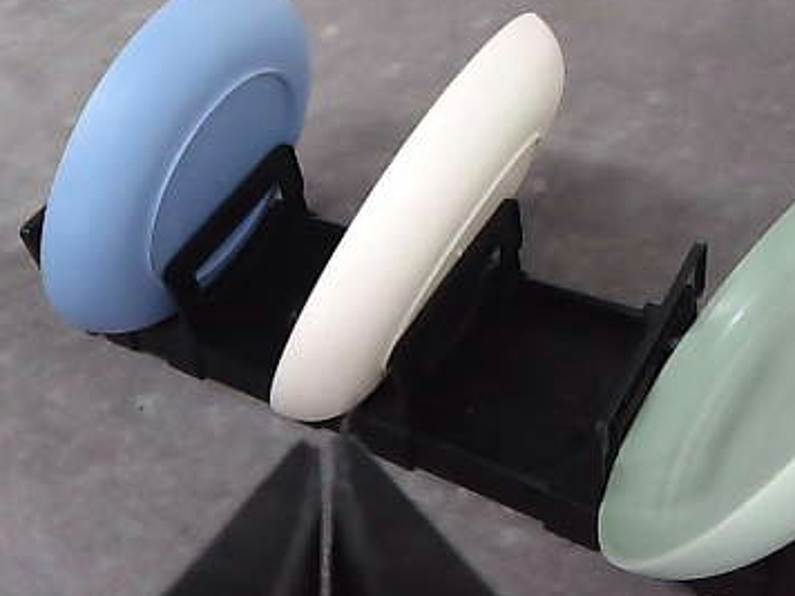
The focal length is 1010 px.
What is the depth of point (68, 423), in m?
0.53
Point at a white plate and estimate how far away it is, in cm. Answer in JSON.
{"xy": [465, 157], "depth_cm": 32.3}
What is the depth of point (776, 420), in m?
0.37
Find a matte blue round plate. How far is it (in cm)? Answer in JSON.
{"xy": [202, 94], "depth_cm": 44.3}
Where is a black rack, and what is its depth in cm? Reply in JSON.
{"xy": [519, 378], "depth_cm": 47.4}
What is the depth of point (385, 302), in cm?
32.3
